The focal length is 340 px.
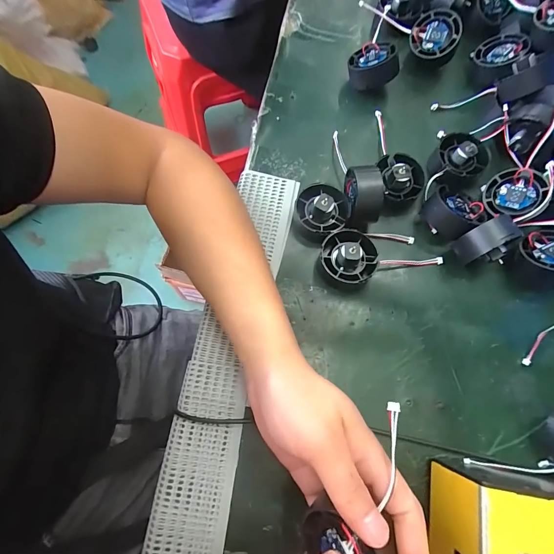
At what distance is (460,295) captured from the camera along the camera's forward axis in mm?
325

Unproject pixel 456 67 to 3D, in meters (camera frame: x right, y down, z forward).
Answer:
(0.226, -0.263, 0.424)

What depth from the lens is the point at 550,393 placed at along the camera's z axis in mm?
291

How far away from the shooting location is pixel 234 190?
30.6 cm

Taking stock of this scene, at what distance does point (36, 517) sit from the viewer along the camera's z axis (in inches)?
14.08

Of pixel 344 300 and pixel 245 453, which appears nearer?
pixel 245 453

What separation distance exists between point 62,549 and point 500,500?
17.23 inches

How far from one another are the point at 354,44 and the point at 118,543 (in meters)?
0.687

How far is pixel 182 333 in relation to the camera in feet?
1.549

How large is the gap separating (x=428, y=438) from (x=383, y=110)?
33.9 centimetres

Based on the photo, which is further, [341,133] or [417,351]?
[341,133]

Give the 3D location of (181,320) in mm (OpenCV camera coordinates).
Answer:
(-141, 64, 493)

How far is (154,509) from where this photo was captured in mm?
265

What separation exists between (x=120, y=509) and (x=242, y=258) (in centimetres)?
37.4

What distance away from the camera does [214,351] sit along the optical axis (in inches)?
11.72

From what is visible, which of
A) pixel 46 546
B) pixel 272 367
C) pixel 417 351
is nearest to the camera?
pixel 272 367

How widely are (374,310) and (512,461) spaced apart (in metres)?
0.163

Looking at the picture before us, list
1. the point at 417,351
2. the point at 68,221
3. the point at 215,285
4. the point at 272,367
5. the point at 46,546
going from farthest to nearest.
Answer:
1. the point at 68,221
2. the point at 46,546
3. the point at 417,351
4. the point at 215,285
5. the point at 272,367

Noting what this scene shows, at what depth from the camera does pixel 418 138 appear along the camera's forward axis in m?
0.393

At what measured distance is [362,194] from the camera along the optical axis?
1.028ft

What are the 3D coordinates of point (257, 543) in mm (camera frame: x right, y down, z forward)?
(-15, 204, 258)

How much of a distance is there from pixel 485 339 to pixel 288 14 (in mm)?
455

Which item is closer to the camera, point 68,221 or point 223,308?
point 223,308
